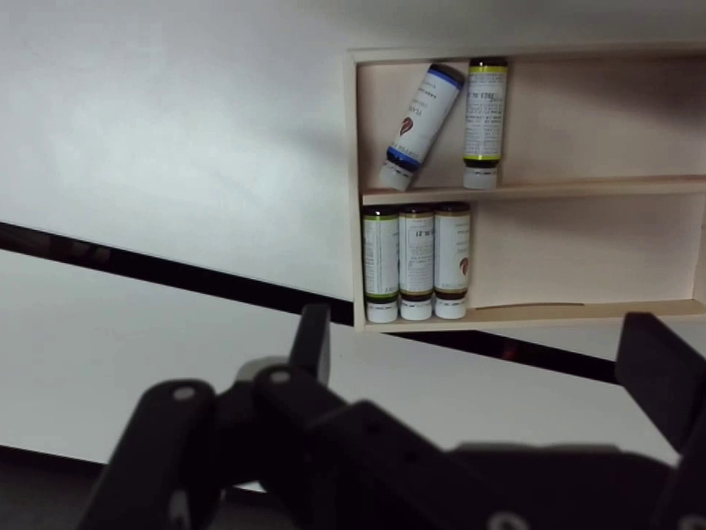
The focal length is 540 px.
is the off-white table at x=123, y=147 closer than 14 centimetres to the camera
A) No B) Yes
A)

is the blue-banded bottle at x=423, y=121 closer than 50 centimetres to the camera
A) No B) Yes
B)

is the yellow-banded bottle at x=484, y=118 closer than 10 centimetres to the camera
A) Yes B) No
B)

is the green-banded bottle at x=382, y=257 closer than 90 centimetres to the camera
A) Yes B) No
A)

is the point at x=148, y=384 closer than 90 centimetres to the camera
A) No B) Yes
B)

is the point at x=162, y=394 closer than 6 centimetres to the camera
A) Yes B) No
B)

